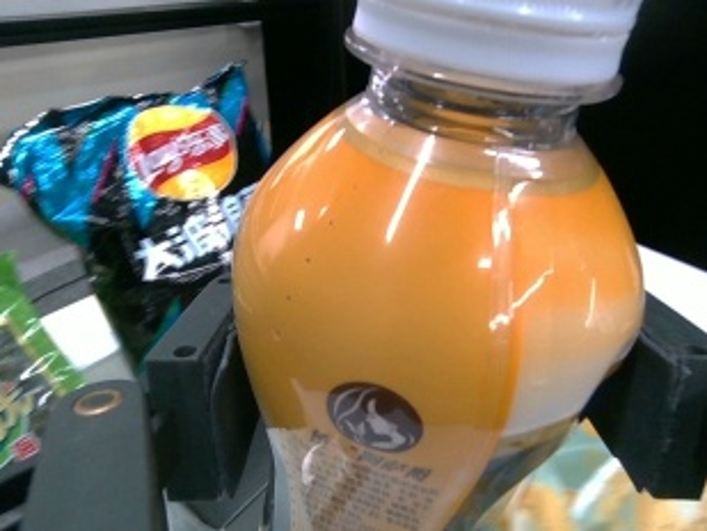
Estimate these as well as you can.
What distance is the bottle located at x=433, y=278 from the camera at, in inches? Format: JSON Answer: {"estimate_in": 2.2}
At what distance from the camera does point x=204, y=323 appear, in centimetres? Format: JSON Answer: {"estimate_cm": 7.8}
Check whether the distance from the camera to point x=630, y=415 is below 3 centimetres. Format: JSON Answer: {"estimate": false}
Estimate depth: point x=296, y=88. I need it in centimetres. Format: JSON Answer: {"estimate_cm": 142.7}
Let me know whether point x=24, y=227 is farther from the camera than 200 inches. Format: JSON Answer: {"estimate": false}
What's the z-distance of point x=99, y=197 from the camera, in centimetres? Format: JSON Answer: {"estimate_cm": 24.5}
